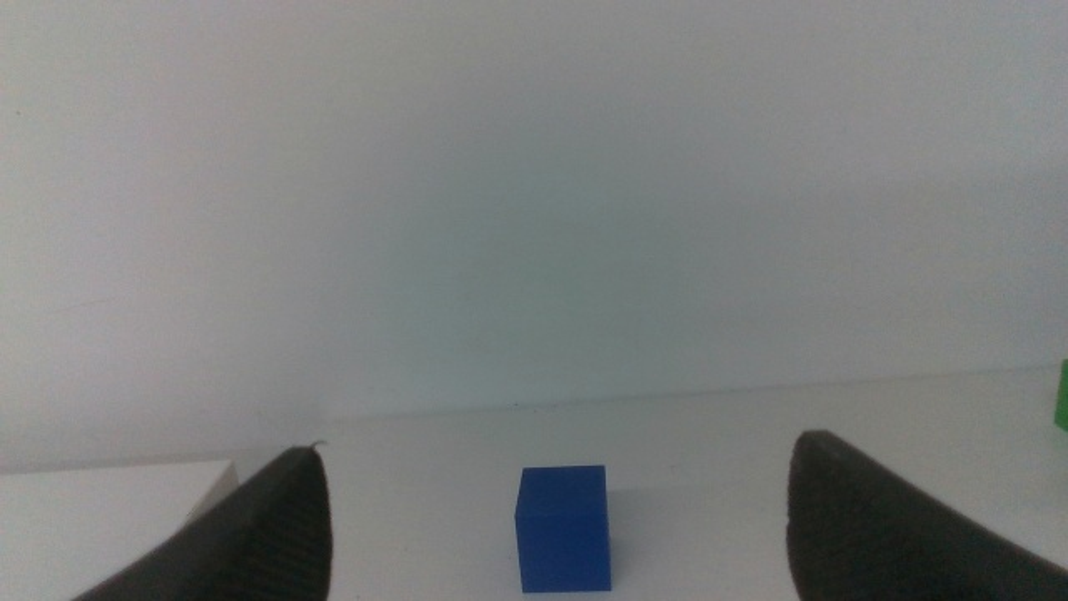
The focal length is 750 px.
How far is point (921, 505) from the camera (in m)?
0.091
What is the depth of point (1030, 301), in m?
0.633
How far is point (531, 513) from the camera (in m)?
0.415
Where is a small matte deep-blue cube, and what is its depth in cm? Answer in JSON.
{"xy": [561, 506], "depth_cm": 41.6}
